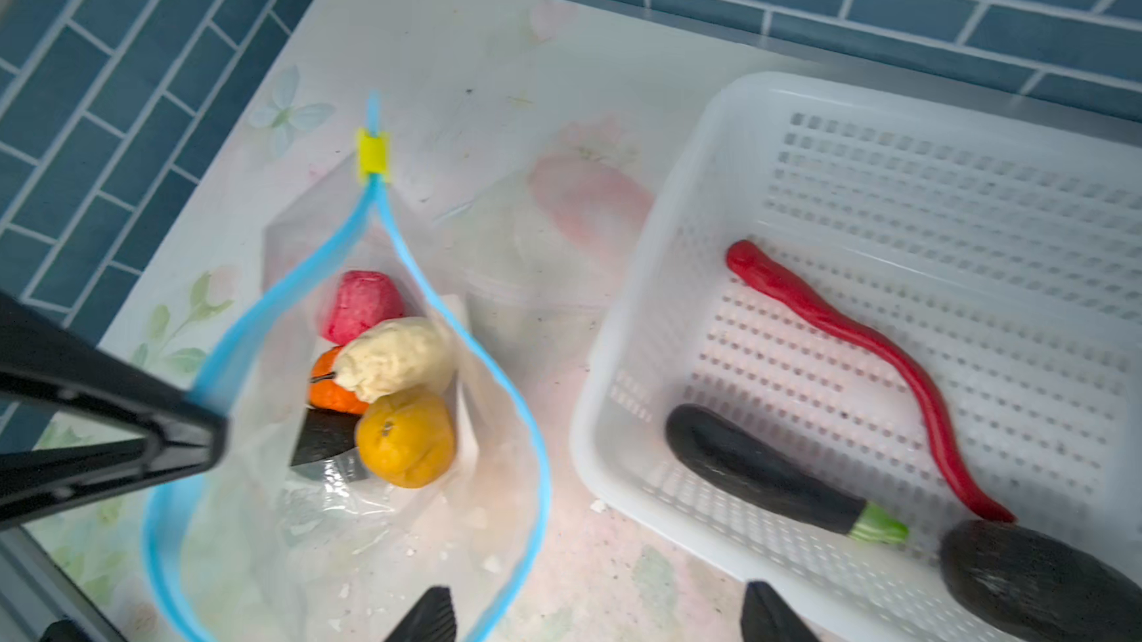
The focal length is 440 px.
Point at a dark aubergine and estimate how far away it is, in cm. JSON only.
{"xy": [725, 457], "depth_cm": 29.1}
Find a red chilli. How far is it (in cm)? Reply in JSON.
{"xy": [769, 279], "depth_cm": 33.9}
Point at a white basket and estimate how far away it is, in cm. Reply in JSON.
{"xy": [1014, 243], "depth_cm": 28.2}
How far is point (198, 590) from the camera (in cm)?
39.4
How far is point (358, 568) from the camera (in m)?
0.368
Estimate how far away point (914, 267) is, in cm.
33.0
